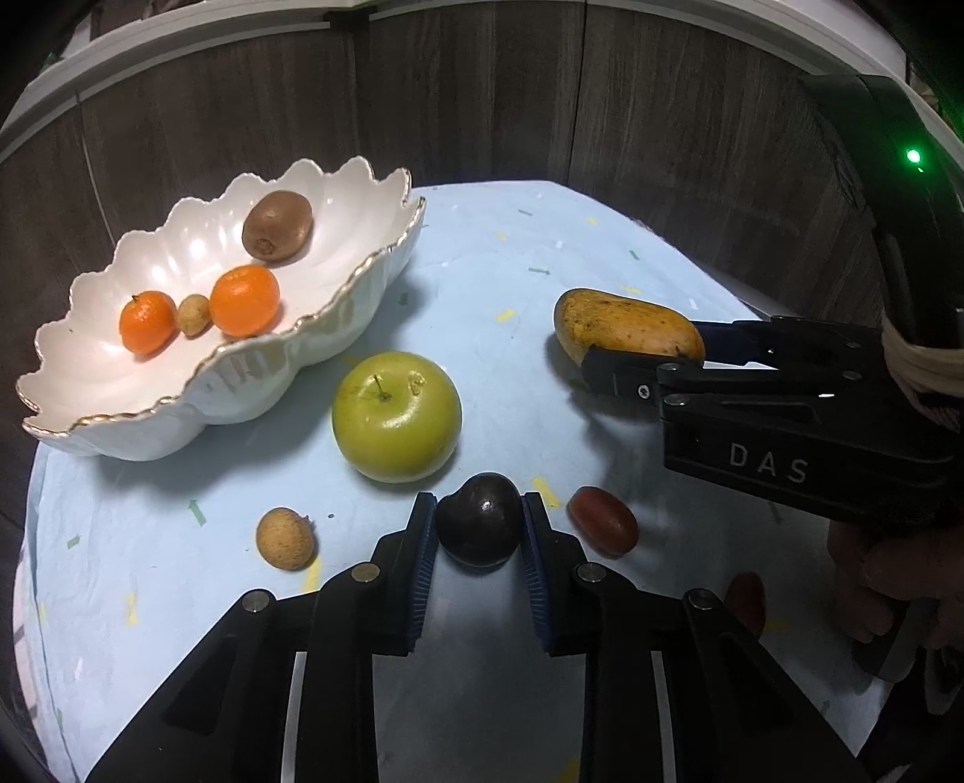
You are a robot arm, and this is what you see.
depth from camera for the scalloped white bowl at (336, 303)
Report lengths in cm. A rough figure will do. 12
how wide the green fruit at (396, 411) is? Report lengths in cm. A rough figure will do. 4
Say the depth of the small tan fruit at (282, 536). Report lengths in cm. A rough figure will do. 11
